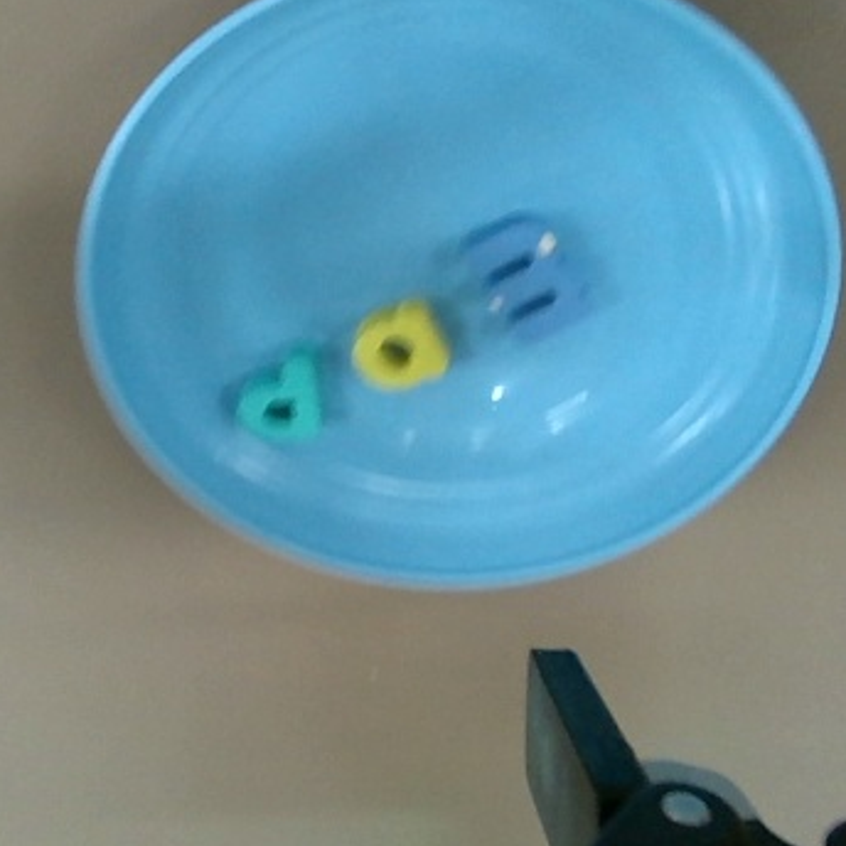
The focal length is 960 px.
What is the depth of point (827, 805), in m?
0.39
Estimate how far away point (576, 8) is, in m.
0.22
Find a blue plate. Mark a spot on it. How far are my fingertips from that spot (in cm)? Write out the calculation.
Where the fingertips would meet: pixel (250, 671), depth ≈ 16.4 cm
Blue plate: pixel (254, 129), depth ≈ 24.7 cm
Forward = object depth − fingertip depth = 24.7 − 16.4 = 8.3 cm
Right of the fingertips ≈ -0.4 cm
Down from the fingertips ≈ -10.9 cm
Total distance = √(forward² + right² + down²) = √(8.3² + (-0.4)² + (-10.9)²) = 13.7 cm
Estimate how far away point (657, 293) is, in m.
0.26
